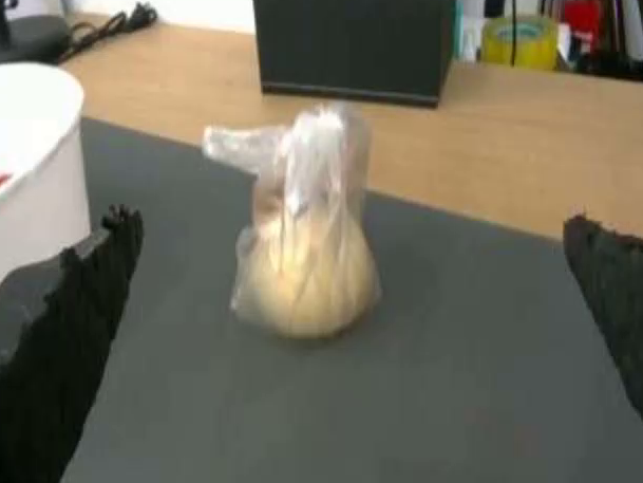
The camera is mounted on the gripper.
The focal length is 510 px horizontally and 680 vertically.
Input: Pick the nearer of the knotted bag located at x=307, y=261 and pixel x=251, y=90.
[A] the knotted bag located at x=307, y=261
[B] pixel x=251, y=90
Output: A
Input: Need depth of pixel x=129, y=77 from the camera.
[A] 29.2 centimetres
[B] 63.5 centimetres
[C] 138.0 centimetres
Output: B
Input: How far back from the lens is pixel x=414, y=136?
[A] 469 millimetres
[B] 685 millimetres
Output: A
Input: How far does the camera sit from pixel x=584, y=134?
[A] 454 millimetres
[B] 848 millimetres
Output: A
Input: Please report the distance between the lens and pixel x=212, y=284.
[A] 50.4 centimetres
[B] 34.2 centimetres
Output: B
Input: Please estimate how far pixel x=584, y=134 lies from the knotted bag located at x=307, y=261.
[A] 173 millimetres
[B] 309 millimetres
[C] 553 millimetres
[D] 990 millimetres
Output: B
